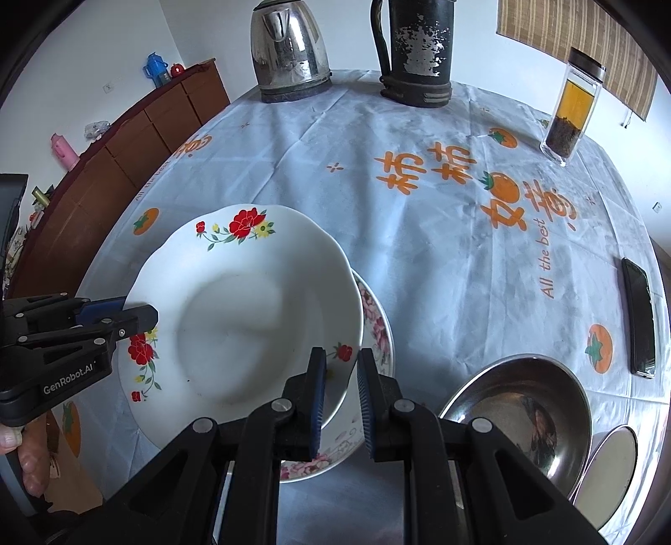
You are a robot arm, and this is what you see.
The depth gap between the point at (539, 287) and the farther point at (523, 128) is 13 centimeters.
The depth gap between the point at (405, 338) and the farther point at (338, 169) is 9 centimeters.
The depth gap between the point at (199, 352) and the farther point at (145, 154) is 115 centimeters.
